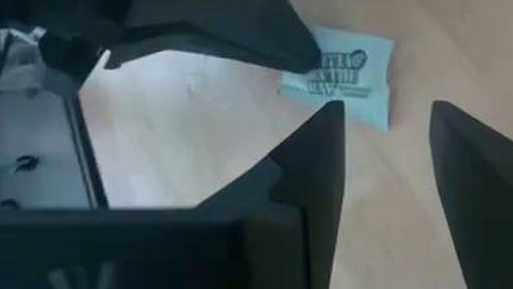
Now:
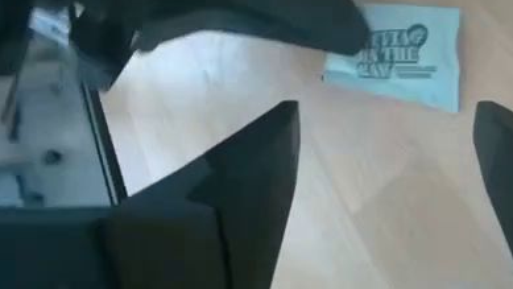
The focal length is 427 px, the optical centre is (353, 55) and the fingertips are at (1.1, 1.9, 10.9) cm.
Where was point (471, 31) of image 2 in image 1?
[402, 59]
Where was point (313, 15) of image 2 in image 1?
[270, 35]
